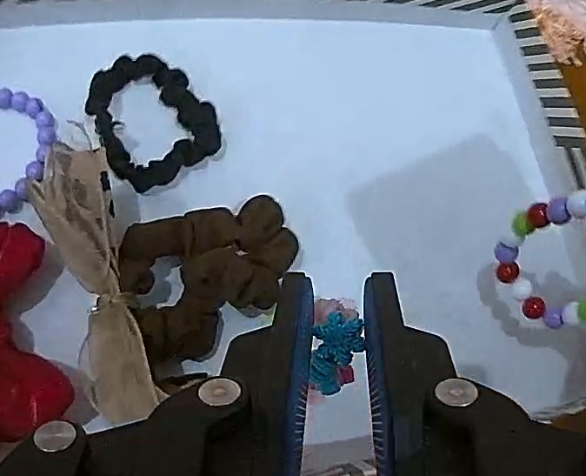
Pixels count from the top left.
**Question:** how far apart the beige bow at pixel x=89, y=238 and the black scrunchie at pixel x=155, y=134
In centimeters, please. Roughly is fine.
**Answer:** 7

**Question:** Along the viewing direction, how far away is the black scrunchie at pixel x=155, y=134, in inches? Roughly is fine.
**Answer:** 9

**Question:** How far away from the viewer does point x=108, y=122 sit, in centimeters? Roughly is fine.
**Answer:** 22

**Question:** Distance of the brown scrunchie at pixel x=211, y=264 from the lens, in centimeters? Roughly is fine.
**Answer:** 20

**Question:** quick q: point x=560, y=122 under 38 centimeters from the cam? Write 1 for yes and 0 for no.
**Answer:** 1

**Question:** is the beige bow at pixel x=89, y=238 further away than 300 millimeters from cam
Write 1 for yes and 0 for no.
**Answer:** 0

